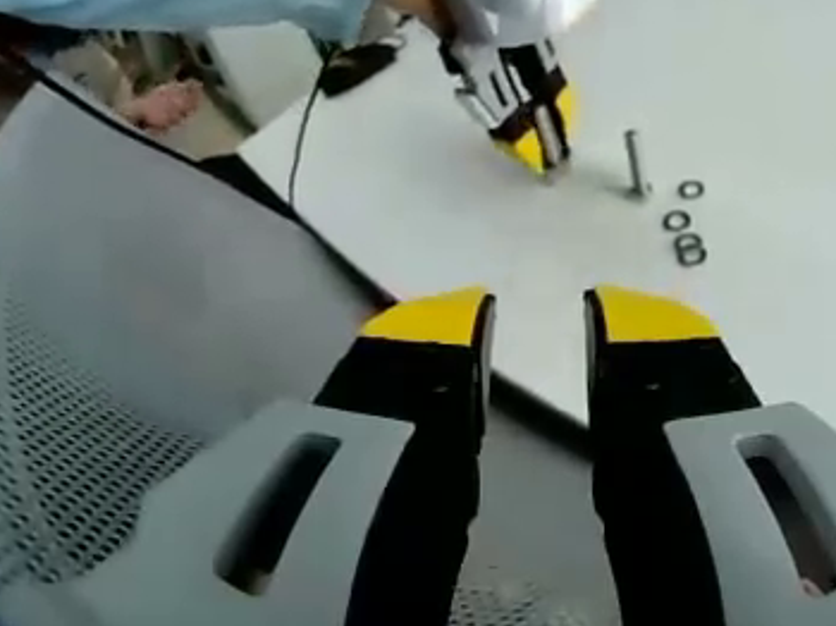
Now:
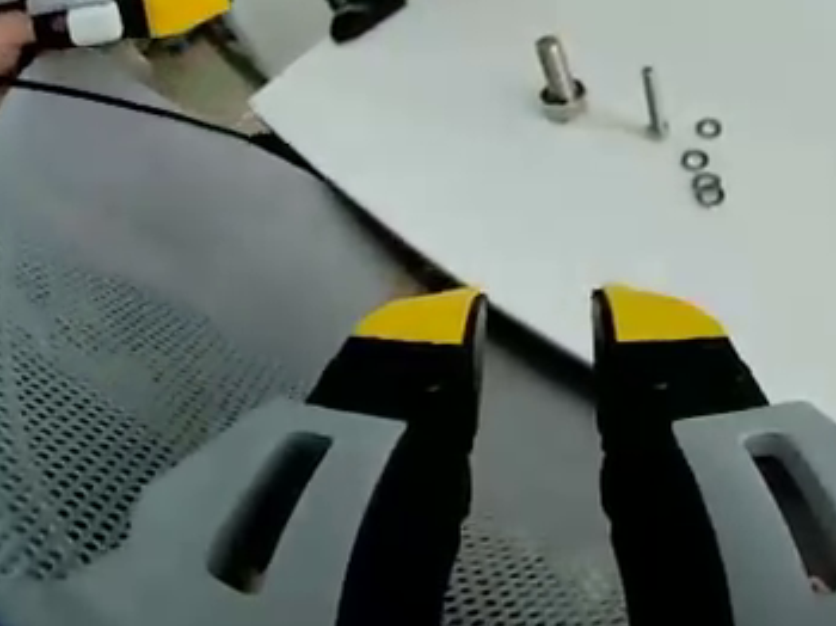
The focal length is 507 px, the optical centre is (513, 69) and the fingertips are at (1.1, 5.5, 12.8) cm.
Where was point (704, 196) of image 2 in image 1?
[686, 256]
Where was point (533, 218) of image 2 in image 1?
[519, 279]
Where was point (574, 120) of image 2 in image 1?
[558, 182]
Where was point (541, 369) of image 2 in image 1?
[536, 429]
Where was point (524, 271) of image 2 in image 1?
[517, 334]
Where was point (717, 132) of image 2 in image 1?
[700, 193]
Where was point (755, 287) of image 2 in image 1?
[738, 343]
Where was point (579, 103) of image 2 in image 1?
[563, 165]
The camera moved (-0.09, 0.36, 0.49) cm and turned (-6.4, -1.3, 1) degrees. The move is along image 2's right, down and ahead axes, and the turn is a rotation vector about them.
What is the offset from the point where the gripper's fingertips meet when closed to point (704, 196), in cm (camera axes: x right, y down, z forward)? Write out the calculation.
In image 1: (686, 256)
Lens distortion: too large to triangulate
Depth ≈ 29.8 cm
Right of the camera ≈ 12.1 cm
Down from the camera ≈ 8.1 cm
Offset = (right, down, depth) - fingertips = (12.1, 8.1, 29.8) - (1.1, 5.5, 12.8) = (11.0, 2.6, 17.0) cm
Between the fingers? no
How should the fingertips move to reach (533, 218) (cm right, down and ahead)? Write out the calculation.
In image 1: (519, 279)
Lens distortion: small
With the camera's turn undone = (519, 279) rotated by (6.4, 1.3, -1) degrees = (533, 215)
Disparity in y = 215 - 218 = -3 px, too small to triangulate
Depth ≈ 32.7 cm
Right of the camera ≈ 1.3 cm
Down from the camera ≈ 10.0 cm
Offset = (right, down, depth) - fingertips = (1.3, 10.0, 32.7) - (1.1, 5.5, 12.8) = (0.2, 4.5, 19.9) cm
Between the fingers? no
